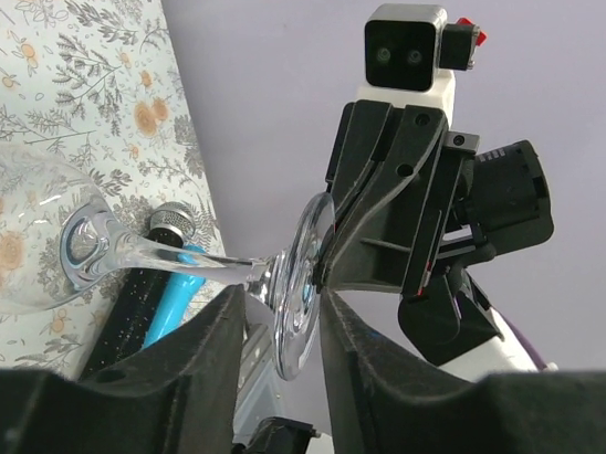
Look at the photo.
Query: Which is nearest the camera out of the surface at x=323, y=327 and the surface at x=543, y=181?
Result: The surface at x=323, y=327 is closer to the camera.
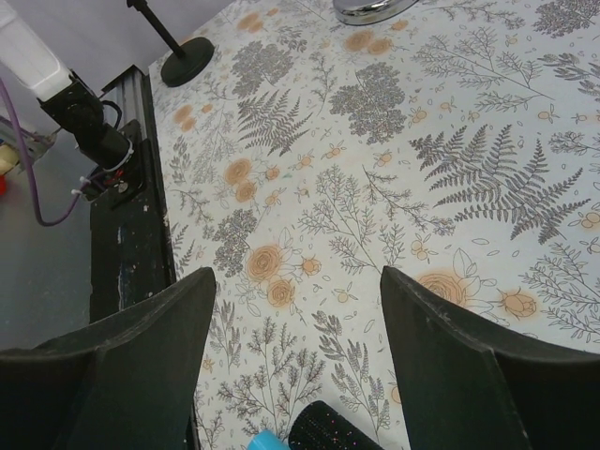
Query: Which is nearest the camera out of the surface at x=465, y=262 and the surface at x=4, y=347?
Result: The surface at x=465, y=262 is closer to the camera.
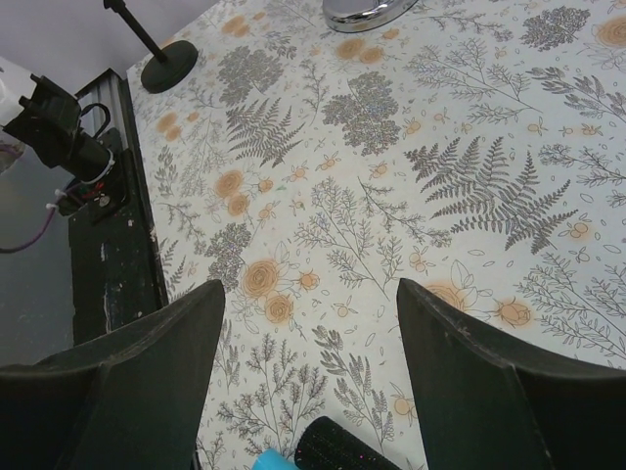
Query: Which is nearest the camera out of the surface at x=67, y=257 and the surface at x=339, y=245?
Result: The surface at x=339, y=245 is closer to the camera.
